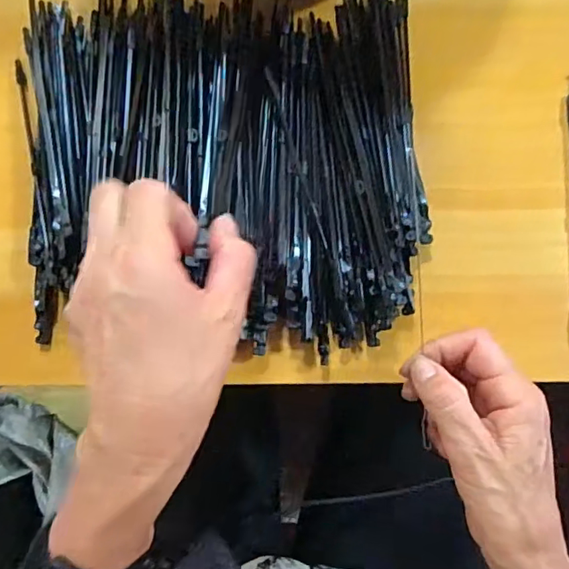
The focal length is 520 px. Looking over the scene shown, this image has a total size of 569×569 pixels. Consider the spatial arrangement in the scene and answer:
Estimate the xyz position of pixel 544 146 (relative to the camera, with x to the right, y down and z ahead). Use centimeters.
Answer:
(18.5, -9.5, 36.8)

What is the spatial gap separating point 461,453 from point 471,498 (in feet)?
0.08

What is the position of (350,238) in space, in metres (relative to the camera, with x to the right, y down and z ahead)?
(0.044, -0.027, 0.335)

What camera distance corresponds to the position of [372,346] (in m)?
0.34

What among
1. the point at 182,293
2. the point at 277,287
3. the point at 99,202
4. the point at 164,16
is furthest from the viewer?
the point at 164,16

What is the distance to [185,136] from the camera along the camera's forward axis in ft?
1.11

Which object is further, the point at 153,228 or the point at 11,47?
the point at 11,47

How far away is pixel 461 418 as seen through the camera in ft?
0.79

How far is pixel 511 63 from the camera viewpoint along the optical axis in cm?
37.9

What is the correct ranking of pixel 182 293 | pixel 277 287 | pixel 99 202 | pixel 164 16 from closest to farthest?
pixel 182 293 → pixel 99 202 → pixel 277 287 → pixel 164 16

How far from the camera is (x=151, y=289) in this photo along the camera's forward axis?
0.718 feet

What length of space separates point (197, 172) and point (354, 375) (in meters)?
0.16

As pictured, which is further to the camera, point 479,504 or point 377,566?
point 377,566

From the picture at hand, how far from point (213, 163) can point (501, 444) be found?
0.765 feet

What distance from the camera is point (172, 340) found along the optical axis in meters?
0.22

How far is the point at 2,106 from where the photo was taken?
1.323 feet

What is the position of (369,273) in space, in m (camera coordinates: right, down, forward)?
(0.055, -0.005, 0.326)

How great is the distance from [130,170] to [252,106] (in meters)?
0.09

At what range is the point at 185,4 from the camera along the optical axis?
1.233 ft

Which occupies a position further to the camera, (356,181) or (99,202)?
(356,181)

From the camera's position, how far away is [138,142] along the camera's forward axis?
34.1 centimetres

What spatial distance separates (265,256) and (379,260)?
0.07 meters

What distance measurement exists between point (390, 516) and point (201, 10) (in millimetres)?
407
